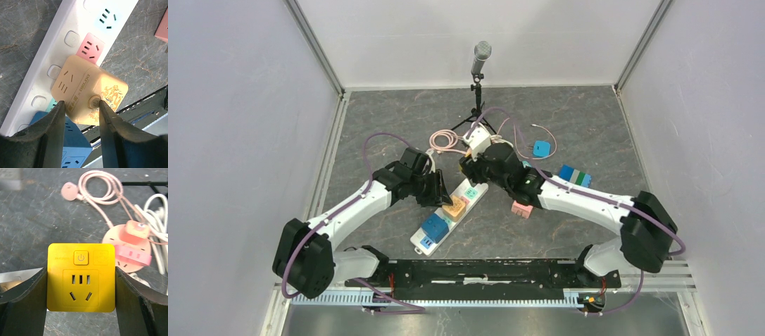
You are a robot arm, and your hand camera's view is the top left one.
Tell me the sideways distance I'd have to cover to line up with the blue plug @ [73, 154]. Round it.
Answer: Probably 1cm to the left.
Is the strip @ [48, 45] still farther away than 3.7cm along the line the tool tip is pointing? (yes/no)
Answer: yes
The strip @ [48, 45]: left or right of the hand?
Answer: Should be left.
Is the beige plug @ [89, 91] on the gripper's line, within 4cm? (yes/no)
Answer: yes
